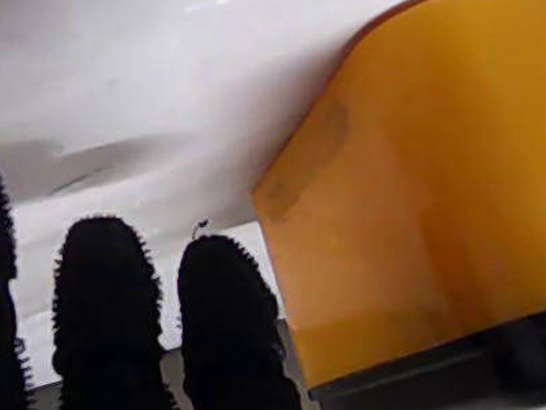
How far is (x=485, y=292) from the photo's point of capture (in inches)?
5.49

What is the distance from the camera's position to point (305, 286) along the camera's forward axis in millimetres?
196

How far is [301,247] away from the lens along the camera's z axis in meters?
0.194

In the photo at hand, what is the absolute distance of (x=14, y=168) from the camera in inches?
5.95

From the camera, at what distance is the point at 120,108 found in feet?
0.475

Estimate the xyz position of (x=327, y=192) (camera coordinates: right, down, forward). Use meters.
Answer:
(0.011, -0.003, 0.179)

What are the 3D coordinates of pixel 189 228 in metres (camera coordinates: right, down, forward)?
(-0.027, 0.007, 0.237)

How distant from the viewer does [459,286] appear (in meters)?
0.144

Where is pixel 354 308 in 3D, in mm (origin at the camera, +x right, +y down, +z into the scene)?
(17, 24, 177)

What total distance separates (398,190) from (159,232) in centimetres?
9.8

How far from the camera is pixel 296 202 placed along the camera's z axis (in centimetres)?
19.4

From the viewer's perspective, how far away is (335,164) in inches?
6.81

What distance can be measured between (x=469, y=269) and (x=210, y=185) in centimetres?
8.5

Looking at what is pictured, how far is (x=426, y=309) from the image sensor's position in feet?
0.503
